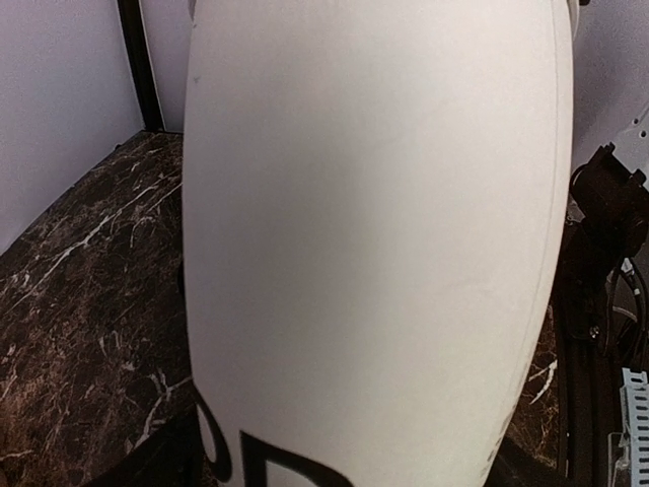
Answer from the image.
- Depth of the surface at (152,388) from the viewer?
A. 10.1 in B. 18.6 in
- A
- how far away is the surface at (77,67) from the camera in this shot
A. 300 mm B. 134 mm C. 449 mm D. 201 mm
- C
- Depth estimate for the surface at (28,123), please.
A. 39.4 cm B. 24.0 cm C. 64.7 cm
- A
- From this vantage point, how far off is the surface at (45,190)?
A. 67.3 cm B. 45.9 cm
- B
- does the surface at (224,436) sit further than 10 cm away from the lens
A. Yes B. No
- B
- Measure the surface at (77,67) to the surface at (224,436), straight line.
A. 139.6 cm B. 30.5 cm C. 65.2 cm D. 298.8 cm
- C
